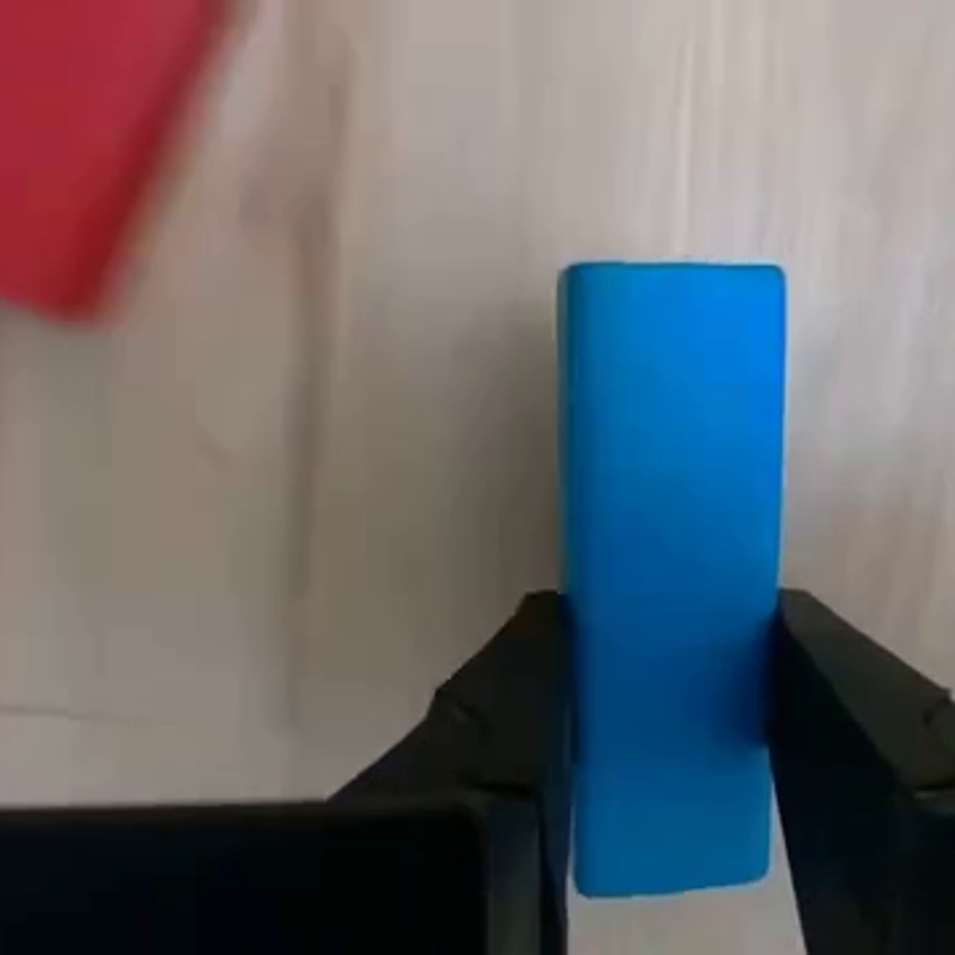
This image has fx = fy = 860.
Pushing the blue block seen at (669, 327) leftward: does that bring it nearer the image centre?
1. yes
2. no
1
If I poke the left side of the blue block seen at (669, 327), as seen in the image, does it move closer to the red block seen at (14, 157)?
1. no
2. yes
1
